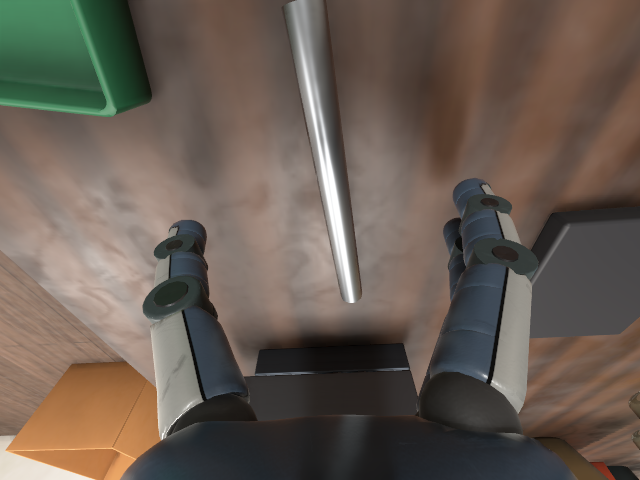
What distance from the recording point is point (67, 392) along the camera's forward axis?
5.729 ft

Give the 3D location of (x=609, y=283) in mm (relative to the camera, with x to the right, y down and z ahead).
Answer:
(194, 29, 170)

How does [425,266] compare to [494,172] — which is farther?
[425,266]

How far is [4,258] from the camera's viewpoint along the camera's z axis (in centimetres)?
125.5

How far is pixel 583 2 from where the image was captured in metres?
0.095

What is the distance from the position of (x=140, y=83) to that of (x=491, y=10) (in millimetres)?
141

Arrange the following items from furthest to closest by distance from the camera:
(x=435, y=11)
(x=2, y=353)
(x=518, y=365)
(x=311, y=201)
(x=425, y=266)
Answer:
(x=2, y=353) > (x=425, y=266) > (x=311, y=201) > (x=435, y=11) > (x=518, y=365)

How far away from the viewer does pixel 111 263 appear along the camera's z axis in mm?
178

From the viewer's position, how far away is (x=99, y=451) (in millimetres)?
2076

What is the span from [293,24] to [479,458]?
4.77 inches

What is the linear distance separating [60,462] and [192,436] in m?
2.950

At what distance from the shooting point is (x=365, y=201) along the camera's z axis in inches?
5.80

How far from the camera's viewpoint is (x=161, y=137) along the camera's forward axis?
0.125m

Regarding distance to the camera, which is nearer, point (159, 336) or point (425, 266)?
point (159, 336)

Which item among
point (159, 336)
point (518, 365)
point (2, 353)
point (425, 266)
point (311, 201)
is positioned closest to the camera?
point (518, 365)

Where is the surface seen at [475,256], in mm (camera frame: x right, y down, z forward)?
(42, 4, 69)

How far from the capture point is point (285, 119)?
12.0 cm

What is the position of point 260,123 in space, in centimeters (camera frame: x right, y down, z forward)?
(-2.8, -5.6, 12.1)

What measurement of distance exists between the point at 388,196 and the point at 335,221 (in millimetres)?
35

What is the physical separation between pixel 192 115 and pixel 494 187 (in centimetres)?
16.2

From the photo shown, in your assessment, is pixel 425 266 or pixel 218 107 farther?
pixel 425 266

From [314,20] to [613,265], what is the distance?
220 mm

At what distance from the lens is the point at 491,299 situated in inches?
2.22
